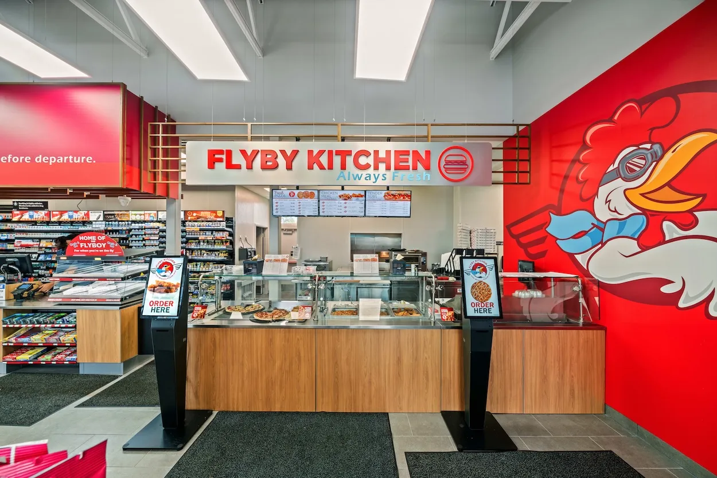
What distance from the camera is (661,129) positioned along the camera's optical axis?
283 cm

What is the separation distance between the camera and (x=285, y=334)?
350 centimetres

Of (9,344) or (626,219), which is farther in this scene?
(9,344)

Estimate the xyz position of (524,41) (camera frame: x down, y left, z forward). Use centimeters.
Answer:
(-302, -253, 512)

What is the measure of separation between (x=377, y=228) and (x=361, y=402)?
6957mm

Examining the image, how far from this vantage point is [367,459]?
2.72 meters

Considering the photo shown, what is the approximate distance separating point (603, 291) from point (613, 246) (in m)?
0.49

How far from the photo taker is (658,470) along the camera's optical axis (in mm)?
2604

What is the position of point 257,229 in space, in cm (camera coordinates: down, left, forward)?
(-30, 316, 1048)

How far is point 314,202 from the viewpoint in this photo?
5.65m

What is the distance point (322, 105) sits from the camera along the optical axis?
564 centimetres

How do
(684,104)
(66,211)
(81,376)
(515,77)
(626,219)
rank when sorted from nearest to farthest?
(684,104)
(626,219)
(81,376)
(515,77)
(66,211)

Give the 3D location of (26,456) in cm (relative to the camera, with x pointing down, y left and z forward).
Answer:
(87, 133, 134)

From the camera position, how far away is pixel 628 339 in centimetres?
319

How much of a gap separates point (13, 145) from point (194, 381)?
4.14 metres

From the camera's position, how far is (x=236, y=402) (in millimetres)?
3506

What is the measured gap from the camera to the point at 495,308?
310 centimetres

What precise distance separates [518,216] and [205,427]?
4.94 meters

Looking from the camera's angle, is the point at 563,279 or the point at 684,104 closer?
the point at 684,104

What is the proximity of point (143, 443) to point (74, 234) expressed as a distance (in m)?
8.28

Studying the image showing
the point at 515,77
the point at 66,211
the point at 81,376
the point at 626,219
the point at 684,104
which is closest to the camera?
the point at 684,104

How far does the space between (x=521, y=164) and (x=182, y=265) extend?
498cm

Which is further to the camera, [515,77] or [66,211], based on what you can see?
[66,211]
